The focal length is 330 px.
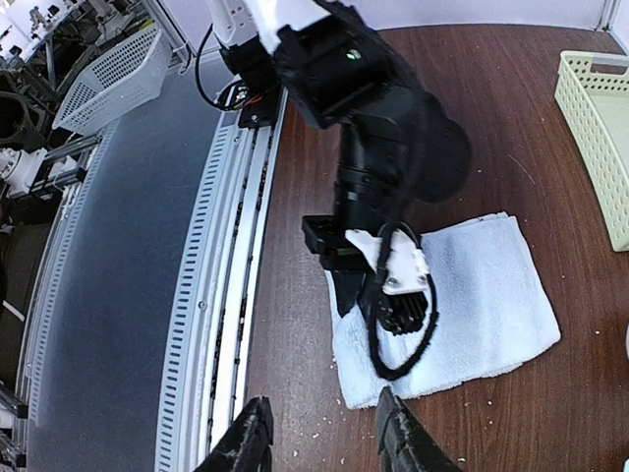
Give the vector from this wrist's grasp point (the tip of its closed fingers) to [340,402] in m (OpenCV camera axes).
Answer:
(0.021, 0.127, 0.236)

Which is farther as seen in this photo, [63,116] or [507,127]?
[63,116]

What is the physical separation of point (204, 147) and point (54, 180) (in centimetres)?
49.3

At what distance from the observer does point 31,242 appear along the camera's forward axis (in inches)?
24.85

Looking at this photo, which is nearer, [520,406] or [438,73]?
[520,406]

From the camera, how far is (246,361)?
375mm

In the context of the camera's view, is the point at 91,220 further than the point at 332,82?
Yes

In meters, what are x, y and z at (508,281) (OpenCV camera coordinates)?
(0.206, 0.052, 0.321)

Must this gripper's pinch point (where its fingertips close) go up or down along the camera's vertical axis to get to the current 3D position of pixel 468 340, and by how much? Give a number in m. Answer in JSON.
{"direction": "down", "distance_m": 0.054}

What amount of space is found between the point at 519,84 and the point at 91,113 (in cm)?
89.4

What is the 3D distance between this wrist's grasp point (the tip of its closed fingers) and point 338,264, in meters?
0.192

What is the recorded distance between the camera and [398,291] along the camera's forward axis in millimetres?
232

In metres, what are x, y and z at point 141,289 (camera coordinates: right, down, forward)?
(-0.274, 0.085, 0.458)

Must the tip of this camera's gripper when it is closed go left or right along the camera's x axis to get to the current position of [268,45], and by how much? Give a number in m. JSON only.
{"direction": "left", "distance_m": 0.041}

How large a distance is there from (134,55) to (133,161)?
1.328ft

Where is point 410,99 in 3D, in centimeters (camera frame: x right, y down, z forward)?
(5.5, -8.2, 18.7)

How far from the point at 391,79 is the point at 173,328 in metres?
0.400

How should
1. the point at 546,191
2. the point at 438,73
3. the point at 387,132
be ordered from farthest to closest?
the point at 438,73, the point at 546,191, the point at 387,132

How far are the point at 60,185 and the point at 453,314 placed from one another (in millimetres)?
884

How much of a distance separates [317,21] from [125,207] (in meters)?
0.502

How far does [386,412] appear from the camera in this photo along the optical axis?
0.277 ft

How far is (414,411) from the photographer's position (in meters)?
0.304

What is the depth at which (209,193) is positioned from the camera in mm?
498

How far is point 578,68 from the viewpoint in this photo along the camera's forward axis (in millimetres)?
350

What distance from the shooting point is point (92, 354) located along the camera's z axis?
0.434 metres

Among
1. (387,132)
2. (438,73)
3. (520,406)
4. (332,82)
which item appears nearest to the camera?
(387,132)

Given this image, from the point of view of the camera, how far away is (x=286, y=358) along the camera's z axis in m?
0.364
